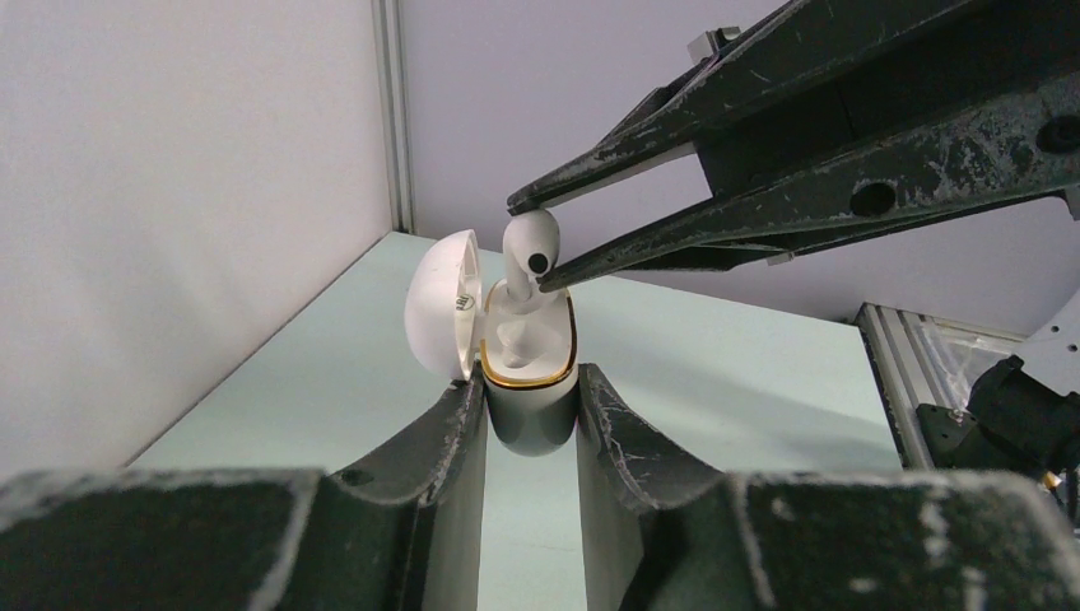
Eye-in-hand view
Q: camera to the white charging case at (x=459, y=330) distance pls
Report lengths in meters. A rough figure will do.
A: around 0.12 meters
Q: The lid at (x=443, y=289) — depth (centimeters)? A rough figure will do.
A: around 13 centimeters
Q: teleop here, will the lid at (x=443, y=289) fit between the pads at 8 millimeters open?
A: no
